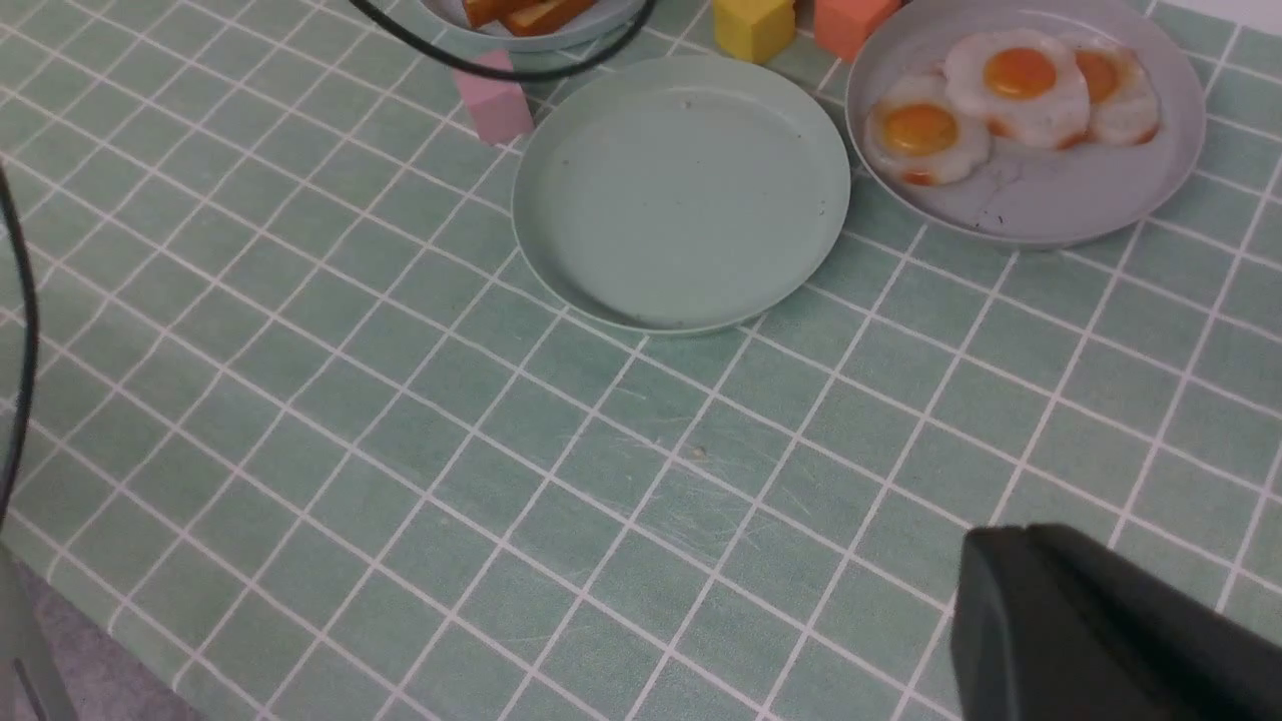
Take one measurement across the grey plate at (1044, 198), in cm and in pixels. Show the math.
Physical size ~ 18.5 cm
Edge pixels: (847, 124), (1205, 124)
Size in the image = 1205 - 847 = 358 px
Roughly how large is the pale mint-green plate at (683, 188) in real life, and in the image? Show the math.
Physical size ~ 18.8 cm
Edge pixels: (514, 194), (848, 194)
Size in the image = 848 - 514 = 334 px
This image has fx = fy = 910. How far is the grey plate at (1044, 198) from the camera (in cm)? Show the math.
Distance from the camera = focal length * physical size / size in the image = 910 * 18.5 / 358 = 47.0 cm
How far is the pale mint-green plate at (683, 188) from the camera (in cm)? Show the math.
Distance from the camera = focal length * physical size / size in the image = 910 * 18.8 / 334 = 51.2 cm
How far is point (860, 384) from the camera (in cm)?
45.7
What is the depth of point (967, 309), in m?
0.47
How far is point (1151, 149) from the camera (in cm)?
49.0
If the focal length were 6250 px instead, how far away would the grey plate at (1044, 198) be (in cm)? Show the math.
Distance from the camera = focal length * physical size / size in the image = 6250 * 18.5 / 358 = 323.0 cm
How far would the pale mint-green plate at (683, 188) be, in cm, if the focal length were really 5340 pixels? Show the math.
Distance from the camera = focal length * physical size / size in the image = 5340 * 18.8 / 334 = 300.6 cm
